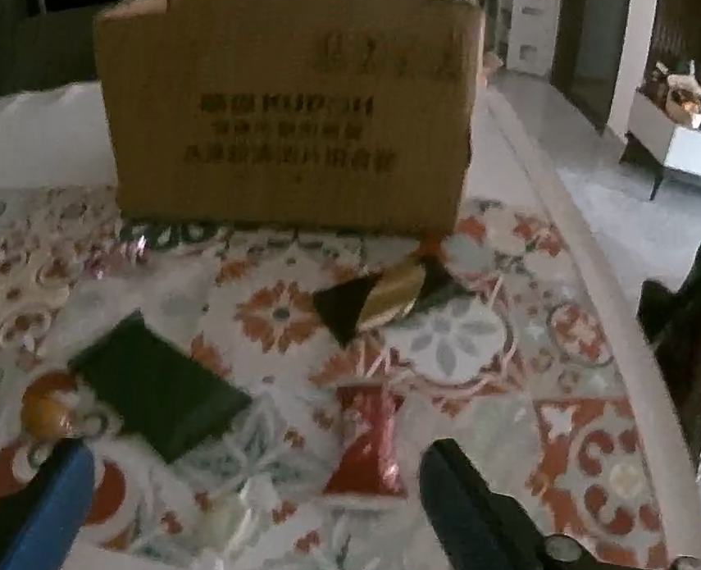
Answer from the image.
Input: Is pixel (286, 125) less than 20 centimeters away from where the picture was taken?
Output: no
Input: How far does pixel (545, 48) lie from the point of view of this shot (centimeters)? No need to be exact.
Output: 303 centimeters
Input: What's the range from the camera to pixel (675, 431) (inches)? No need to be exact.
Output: 9 inches
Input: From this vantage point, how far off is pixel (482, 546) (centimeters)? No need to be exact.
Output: 8 centimeters
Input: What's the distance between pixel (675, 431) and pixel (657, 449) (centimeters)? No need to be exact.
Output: 2 centimeters
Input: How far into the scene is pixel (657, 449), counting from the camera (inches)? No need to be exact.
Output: 9 inches
